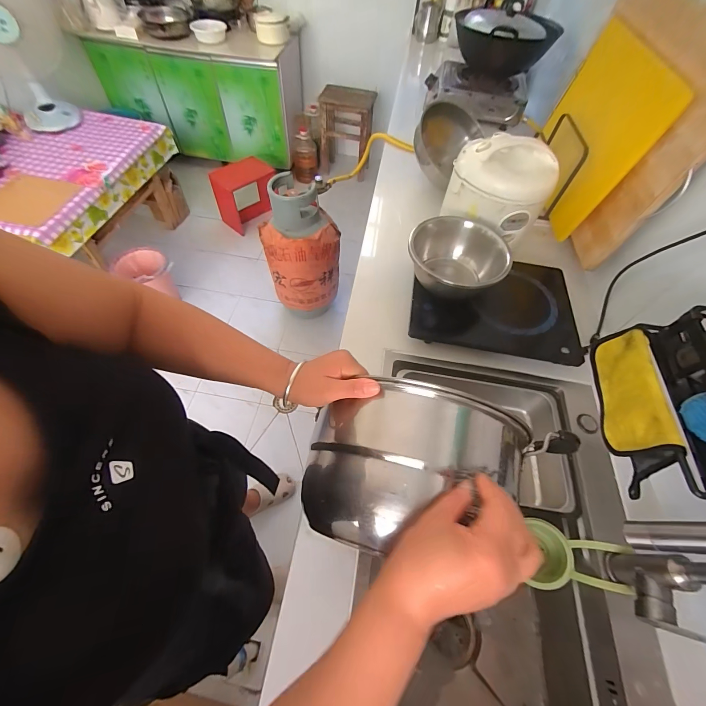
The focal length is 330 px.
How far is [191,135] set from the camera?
227.2 centimetres

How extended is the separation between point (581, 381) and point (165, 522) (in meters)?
0.767

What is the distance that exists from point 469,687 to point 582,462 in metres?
0.450

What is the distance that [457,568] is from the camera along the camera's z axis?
23.9 centimetres

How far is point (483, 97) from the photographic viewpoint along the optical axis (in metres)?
1.233

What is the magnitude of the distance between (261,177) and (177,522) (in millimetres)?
2019

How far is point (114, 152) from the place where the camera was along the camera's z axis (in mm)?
1576

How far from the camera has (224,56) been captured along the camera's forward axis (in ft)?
6.132

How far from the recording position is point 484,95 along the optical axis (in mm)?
1228

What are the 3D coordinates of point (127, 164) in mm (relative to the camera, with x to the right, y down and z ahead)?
(-1056, -883, 1525)

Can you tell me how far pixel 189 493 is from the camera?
36.1 cm

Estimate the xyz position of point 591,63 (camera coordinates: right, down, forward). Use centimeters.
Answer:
(65.1, -78.9, 89.0)

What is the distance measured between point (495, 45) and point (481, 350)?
3.651 feet

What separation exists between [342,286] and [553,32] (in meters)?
1.336

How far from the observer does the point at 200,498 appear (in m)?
0.374

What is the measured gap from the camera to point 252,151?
223.3cm

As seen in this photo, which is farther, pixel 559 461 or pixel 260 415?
pixel 260 415

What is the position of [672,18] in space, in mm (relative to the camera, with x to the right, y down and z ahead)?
(697, -729, 710)

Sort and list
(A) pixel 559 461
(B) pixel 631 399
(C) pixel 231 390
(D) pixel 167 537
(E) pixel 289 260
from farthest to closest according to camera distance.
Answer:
(C) pixel 231 390
(E) pixel 289 260
(A) pixel 559 461
(B) pixel 631 399
(D) pixel 167 537

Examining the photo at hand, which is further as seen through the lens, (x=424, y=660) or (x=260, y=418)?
(x=260, y=418)

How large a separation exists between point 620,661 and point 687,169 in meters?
0.814

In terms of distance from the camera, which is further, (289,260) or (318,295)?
(318,295)

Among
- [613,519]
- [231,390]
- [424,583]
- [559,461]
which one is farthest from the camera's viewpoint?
[231,390]
